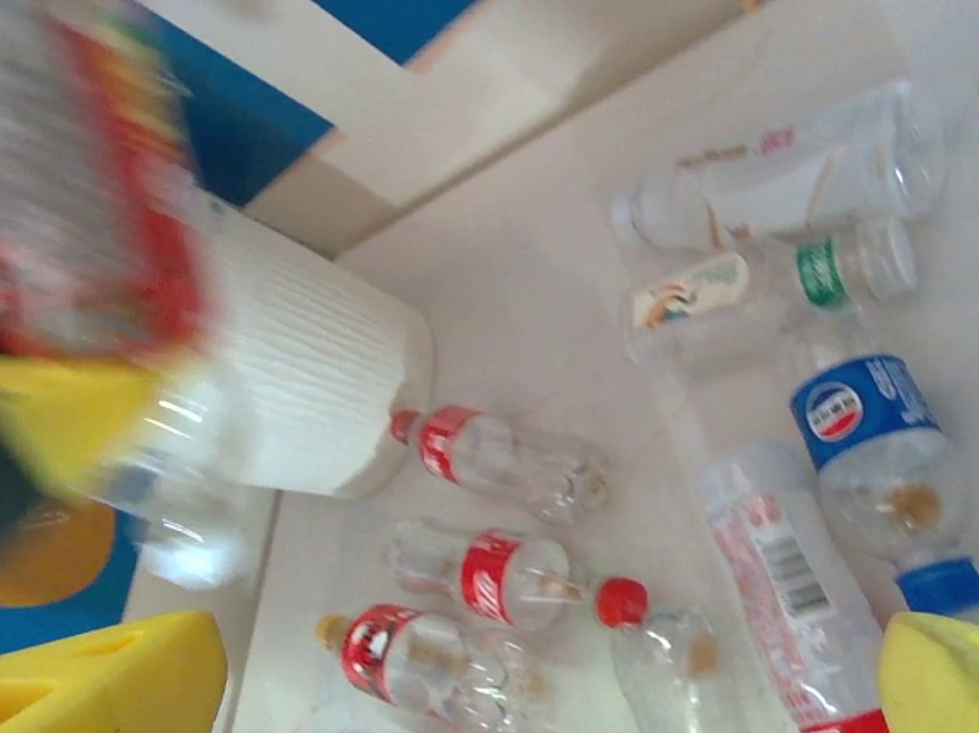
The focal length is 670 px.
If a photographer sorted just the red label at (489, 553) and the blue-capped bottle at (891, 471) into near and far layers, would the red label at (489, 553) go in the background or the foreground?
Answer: the background
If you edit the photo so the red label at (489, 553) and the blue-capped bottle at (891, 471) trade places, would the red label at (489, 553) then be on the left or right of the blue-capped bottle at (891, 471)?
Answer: right
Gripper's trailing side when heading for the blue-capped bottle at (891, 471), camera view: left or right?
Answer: left
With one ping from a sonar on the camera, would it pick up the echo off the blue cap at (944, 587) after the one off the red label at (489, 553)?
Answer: no
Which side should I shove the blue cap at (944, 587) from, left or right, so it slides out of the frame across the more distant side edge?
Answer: right
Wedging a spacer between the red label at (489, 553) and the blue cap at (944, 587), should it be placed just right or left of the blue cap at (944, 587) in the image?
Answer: left
